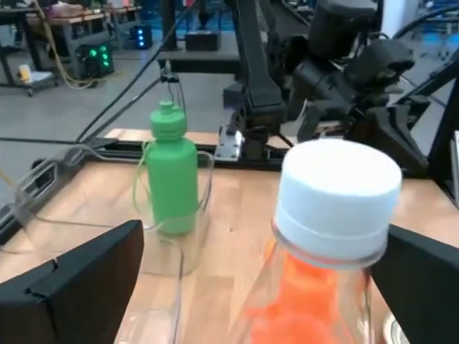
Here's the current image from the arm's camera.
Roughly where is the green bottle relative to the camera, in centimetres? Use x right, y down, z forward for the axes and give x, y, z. (-6.6, -2.2, 40.9)
